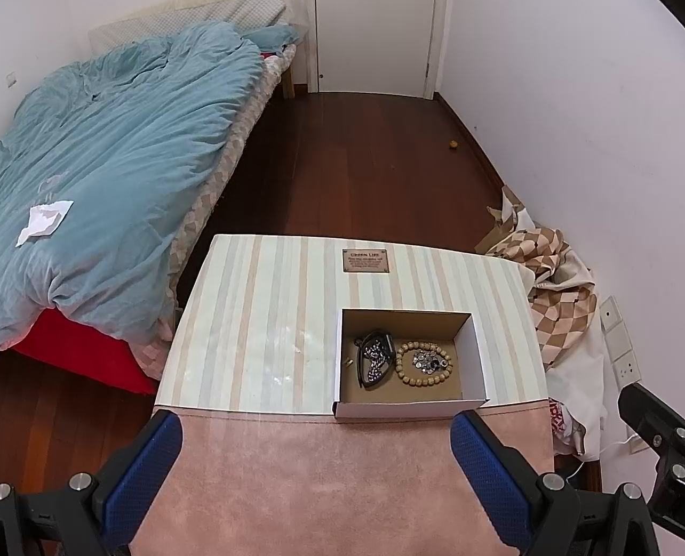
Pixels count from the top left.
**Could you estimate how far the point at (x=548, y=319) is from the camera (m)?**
~0.776 metres

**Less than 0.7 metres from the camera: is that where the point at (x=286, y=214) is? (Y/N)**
N

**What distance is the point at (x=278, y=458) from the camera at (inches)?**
~13.4 inches

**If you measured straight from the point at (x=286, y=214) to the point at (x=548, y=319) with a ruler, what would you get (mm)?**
~999 millimetres

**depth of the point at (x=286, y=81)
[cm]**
~196.5 centimetres

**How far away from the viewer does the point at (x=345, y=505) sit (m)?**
~0.311 metres

